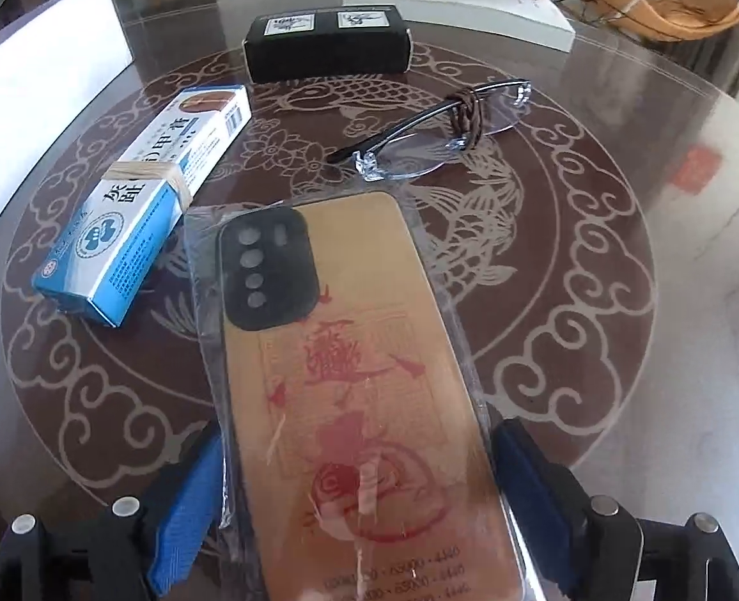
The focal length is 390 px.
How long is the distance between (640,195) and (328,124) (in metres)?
0.172

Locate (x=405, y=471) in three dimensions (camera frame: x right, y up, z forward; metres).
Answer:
(0.009, -0.043, 0.093)

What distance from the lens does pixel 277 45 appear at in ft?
0.666

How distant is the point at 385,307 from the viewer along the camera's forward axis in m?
0.117

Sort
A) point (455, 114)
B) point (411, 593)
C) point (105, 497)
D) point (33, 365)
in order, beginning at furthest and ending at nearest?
point (455, 114)
point (33, 365)
point (105, 497)
point (411, 593)

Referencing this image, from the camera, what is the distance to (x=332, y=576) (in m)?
0.079

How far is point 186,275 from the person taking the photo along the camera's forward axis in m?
0.143

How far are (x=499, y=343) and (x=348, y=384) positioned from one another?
0.057 metres

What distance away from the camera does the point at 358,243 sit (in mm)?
129

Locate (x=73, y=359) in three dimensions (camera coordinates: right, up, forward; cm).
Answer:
(-11.9, -2.2, 12.5)

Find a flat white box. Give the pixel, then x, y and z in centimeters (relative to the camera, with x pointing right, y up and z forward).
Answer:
(463, 4), at (8.0, 25.1, 25.7)

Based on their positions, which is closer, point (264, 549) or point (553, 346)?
point (264, 549)

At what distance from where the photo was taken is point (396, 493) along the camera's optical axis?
9.0 cm

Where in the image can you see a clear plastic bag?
[360, 413]

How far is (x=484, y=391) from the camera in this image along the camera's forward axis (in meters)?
0.121

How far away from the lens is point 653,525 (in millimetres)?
60

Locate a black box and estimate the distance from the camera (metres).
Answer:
(326,42), 0.205 metres

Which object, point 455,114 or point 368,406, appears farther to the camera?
point 455,114

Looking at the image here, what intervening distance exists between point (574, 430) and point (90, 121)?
33.8cm

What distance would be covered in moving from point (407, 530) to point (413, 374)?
0.138 ft
